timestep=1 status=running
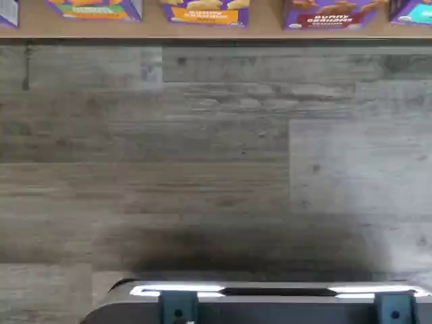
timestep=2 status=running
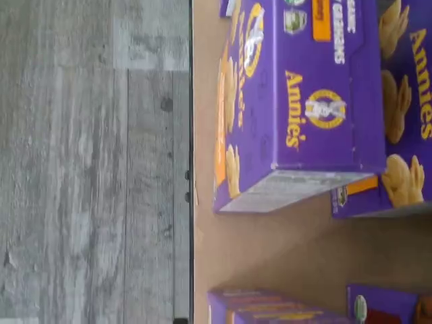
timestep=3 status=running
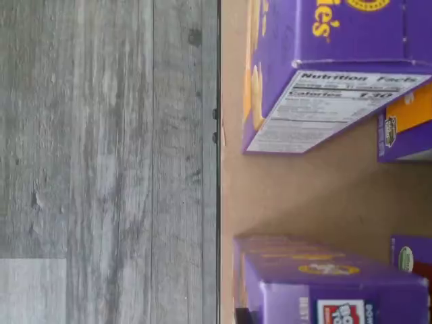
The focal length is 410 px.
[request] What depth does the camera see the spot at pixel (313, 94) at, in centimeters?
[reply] 14.7
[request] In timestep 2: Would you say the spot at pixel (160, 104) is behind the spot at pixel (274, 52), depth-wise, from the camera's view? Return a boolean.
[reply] True
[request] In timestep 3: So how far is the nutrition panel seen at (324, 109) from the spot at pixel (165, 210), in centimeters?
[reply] 23.8
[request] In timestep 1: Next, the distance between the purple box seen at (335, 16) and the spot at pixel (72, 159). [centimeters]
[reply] 55.1
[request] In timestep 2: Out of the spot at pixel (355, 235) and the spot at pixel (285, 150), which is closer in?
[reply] spot at pixel (285, 150)
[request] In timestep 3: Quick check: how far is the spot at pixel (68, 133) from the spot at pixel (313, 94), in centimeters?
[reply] 29.2
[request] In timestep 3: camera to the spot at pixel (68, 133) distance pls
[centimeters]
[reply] 38.0
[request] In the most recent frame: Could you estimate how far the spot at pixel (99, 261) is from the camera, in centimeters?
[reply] 37.0
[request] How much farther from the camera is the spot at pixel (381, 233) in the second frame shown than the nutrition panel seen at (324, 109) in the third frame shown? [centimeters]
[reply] 19.5
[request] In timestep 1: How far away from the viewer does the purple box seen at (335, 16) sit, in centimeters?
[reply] 68.0
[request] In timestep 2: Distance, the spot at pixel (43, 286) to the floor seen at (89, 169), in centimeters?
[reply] 11.5
